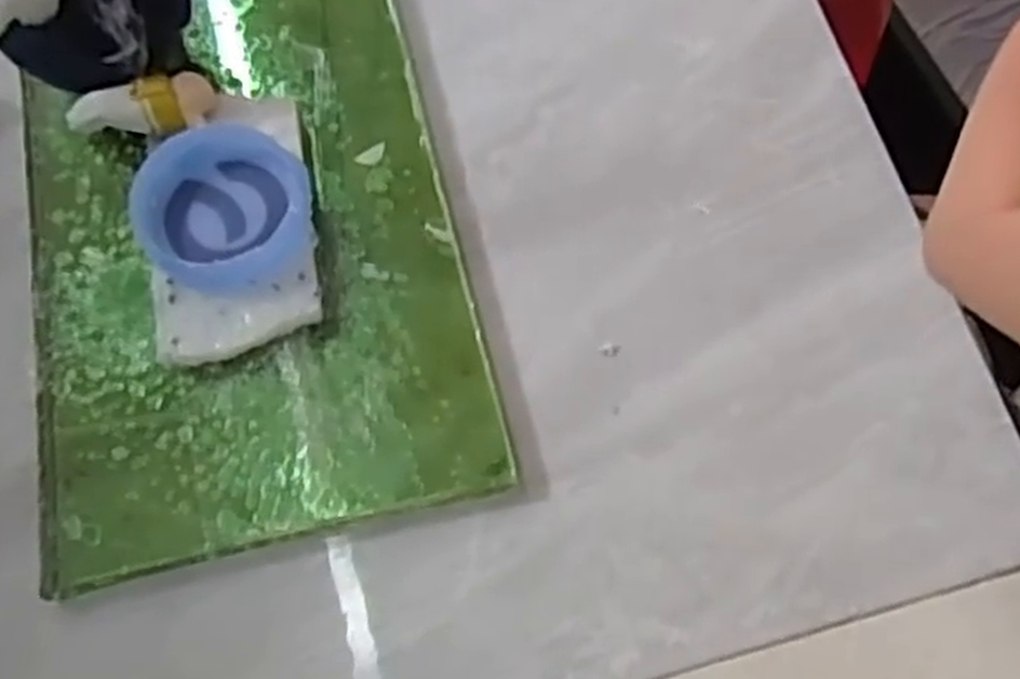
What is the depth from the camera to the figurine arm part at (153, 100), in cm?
13.6
